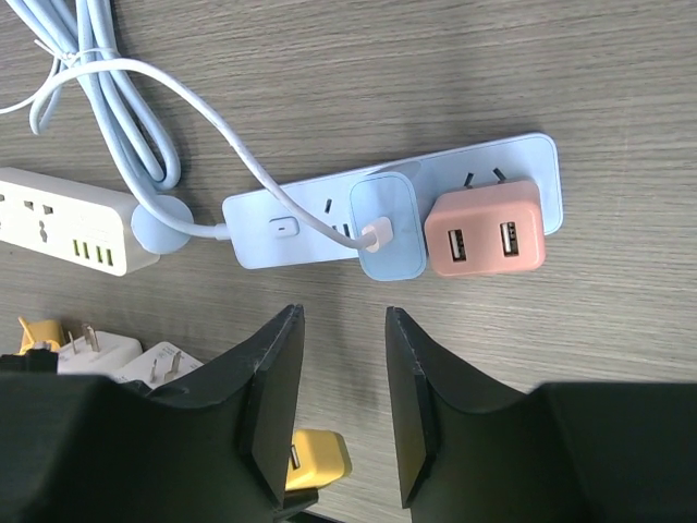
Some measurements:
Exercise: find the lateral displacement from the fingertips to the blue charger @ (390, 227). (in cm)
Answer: Right 1.8 cm.
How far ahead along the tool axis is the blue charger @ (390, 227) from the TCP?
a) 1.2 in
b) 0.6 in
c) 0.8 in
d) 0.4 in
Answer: a
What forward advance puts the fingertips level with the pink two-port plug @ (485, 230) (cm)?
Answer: 2.1 cm.
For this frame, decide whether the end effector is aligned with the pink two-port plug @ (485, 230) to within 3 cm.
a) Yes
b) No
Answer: b
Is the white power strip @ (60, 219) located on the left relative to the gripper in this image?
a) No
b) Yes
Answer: b
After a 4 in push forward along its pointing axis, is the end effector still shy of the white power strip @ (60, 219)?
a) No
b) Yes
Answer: b
